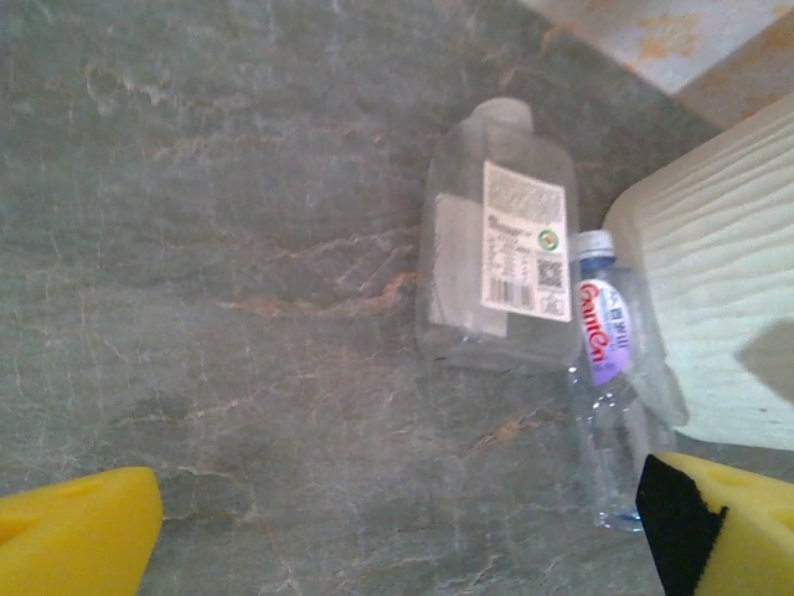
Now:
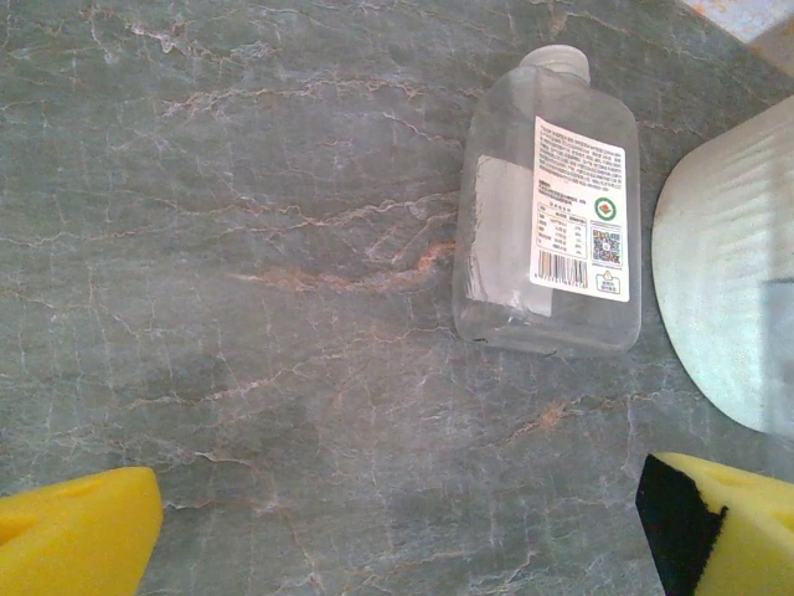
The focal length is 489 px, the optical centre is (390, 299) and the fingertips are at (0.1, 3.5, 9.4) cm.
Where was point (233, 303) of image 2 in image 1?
[215, 328]
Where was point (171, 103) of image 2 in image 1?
[159, 149]
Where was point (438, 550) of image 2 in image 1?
[407, 556]
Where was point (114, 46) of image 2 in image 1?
[107, 98]
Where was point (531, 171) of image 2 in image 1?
[481, 208]
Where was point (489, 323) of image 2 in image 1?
[448, 343]
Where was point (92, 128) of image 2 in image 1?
[86, 171]
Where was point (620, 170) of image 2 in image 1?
[561, 206]
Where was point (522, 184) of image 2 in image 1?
[474, 219]
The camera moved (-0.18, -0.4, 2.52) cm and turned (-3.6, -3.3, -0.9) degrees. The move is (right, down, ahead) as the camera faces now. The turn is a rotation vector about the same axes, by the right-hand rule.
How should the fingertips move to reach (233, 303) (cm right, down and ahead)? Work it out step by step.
In image 1: (215, 328)
Lens distortion: small
Without the rotation = (215, 328) rotated by (3.6, 3.3, 0.9) degrees = (246, 295)
Disparity in x = 246 - 233 = 13 px
Pixels from centre = 246 - 390 = -144 px
Depth = (focal length * move right - pixels from centre * move ahead) / disparity = (489 * (-0.18) - (-144) * 2.52) / 13 = (-88.02 - (-362.88)) / 13 = 274.86 / 13 = 21.1 cm
Right of the camera = (x - centre x) * depth / focal length = (233 - 390) * 21.1 / 489 = -6.8 cm
Down from the camera = (y - centre y) * depth / focal length = (303 - 299) * 21.1 / 489 = 0.2 cm
Offset = (right, down, depth) - fingertips = (-6.8, 0.2, 21.1) - (0.1, 3.5, 9.4) = (-6.9, -3.3, 11.7) cm
Between the fingers? no
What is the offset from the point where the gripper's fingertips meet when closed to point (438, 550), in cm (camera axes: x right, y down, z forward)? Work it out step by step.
In image 1: (407, 556)
Lens distortion: small
Without the rotation = (407, 556) rotated by (3.6, 3.3, 0.9) degrees = (431, 519)
Disparity in y = 519 - 550 = -31 px
Pixels from centre = 519 - 299 = 220 px
Depth = (focal length * move down - pixels from centre * move ahead) / disparity = (489 * (-0.4) - 220 * 2.52) / (-31) = (-195.6 - 554.4) / (-31) = -750 / (-31) = 24.2 cm
Right of the camera = (x - centre x) * depth / focal length = (438 - 390) * 24.2 / 489 = 2.4 cm
Down from the camera = (y - centre y) * depth / focal length = (550 - 299) * 24.2 / 489 = 12.4 cm
Offset = (right, down, depth) - fingertips = (2.4, 12.4, 24.2) - (0.1, 3.5, 9.4) = (2.3, 8.9, 14.8) cm
Between the fingers? no
